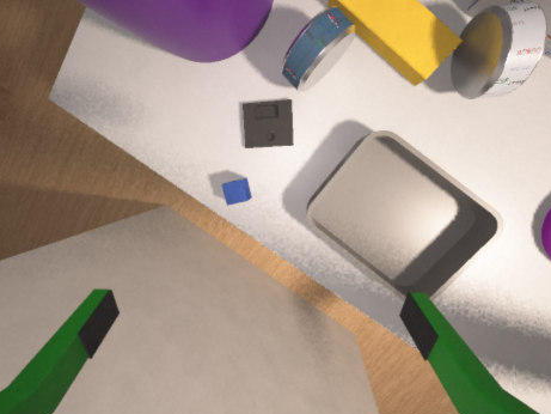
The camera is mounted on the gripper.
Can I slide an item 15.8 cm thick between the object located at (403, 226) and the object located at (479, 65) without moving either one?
no
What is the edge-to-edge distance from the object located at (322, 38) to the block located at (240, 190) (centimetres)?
12.8 cm
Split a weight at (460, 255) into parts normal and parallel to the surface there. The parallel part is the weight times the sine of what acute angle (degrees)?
90°
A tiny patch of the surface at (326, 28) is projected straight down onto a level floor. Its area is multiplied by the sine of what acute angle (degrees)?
78°
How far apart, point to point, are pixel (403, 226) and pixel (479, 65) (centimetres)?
19.5 cm
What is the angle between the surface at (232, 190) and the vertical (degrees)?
90°
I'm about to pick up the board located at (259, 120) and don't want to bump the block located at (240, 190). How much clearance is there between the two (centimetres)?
4.1 cm
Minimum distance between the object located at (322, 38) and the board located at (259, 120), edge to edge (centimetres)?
1.8 cm
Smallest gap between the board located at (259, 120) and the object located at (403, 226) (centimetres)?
6.3 cm
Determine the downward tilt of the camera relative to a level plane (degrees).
77°
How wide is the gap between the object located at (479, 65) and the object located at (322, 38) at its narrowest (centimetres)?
11.8 cm
